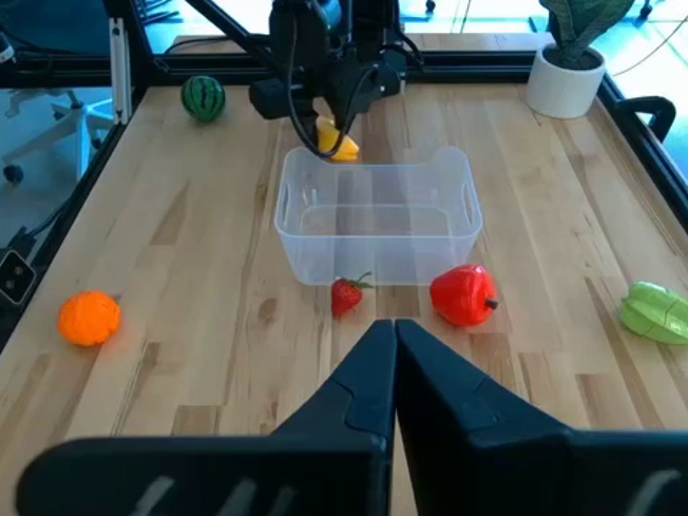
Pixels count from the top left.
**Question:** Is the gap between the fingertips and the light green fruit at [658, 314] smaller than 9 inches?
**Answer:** no

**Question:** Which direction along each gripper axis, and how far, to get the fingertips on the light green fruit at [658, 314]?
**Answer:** right by 10.9 inches; down by 5.8 inches; forward by 11.7 inches

